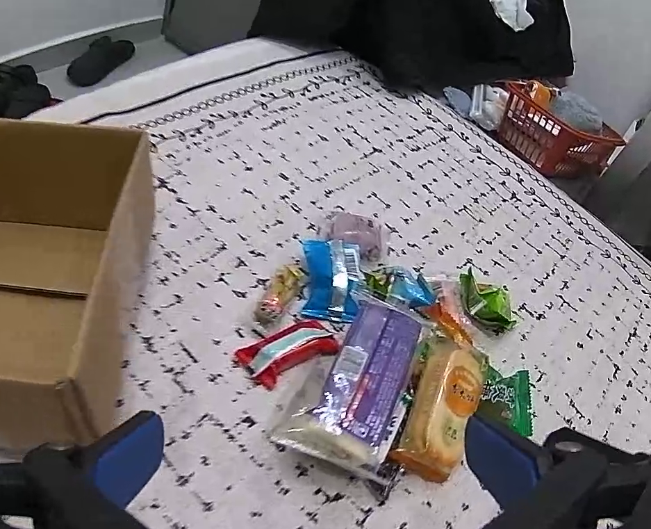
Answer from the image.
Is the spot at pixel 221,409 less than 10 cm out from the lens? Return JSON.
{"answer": false}

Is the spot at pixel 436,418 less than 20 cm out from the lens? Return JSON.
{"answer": false}

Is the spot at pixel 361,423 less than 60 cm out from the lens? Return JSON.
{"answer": true}

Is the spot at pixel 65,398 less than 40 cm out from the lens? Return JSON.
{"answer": true}

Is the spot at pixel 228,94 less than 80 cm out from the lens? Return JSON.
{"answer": true}

